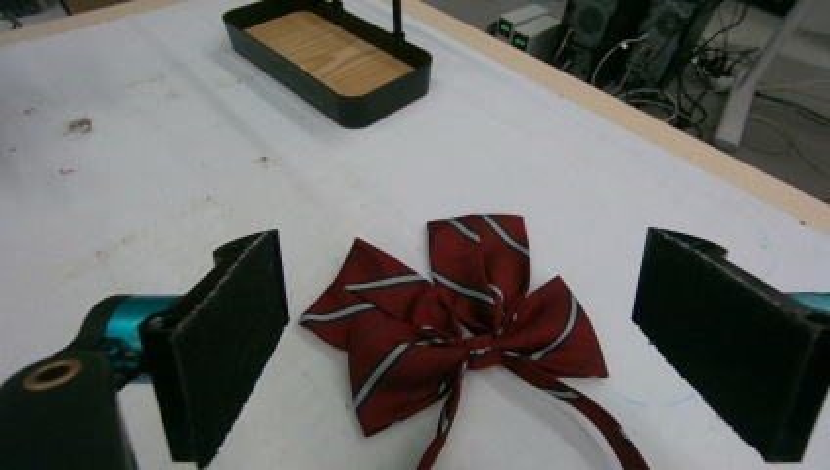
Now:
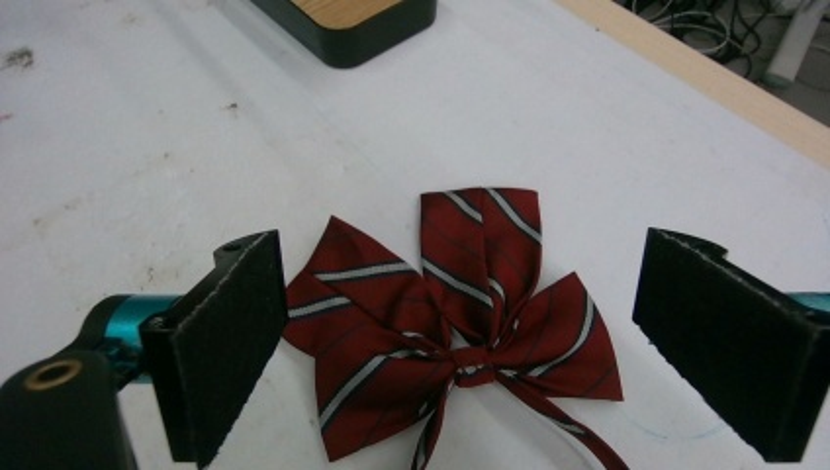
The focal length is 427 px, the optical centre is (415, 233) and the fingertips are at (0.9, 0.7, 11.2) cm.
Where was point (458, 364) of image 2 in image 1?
[470, 348]
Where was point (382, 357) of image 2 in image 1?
[406, 344]
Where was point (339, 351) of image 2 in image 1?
[367, 344]
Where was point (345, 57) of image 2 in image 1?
[356, 119]
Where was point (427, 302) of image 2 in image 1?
[439, 305]
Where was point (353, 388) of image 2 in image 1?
[383, 371]
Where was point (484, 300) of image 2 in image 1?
[487, 300]
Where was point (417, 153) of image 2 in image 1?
[422, 192]
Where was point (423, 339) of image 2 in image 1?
[439, 331]
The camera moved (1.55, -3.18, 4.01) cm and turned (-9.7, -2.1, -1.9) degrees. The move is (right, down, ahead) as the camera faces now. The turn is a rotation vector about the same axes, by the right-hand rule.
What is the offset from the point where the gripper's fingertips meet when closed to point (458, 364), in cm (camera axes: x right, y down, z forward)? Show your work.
Match in image 1: (470, 348)
Lens distortion: small
Without the rotation = (470, 348) rotated by (9.7, 2.1, 1.9) degrees = (482, 276)
Parallax in y = 276 - 364 = -88 px
Pixels from centre = 276 - 233 = 43 px
Depth = (focal length · move down - pixels from centre · move ahead) / parallax = (427 · (-3.18) - 43 · 4.01) / (-88) = (-1357.86 - 172.43) / (-88) = -1530.29 / (-88) = 17.4 cm
Right of the camera = (x - centre x) · depth / focal length = (458 - 415) · 17.4 / 427 = 1.8 cm
Down from the camera = (y - centre y) · depth / focal length = (364 - 233) · 17.4 / 427 = 5.3 cm
Offset = (right, down, depth) - fingertips = (1.8, 5.3, 17.4) - (0.9, 0.7, 11.2) = (0.9, 4.6, 6.2) cm
Between the fingers? no
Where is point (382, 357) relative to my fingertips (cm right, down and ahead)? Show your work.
Match in image 1: (406, 344)
Lens distortion: small
Without the rotation = (406, 344) rotated by (9.7, 2.1, 1.9) degrees = (419, 269)
Parallax in y = 269 - 357 = -88 px
Pixels from centre = 269 - 233 = 36 px
Depth = (focal length · move down - pixels from centre · move ahead) / parallax = (427 · (-3.18) - 36 · 4.01) / (-88) = (-1357.86 - 144.36) / (-88) = -1502.22 / (-88) = 17.1 cm
Right of the camera = (x - centre x) · depth / focal length = (382 - 415) · 17.1 / 427 = -1.3 cm
Down from the camera = (y - centre y) · depth / focal length = (357 - 233) · 17.1 / 427 = 5.0 cm
Offset = (right, down, depth) - fingertips = (-1.3, 5.0, 17.1) - (0.9, 0.7, 11.2) = (-2.2, 4.3, 5.9) cm
Between the fingers? no
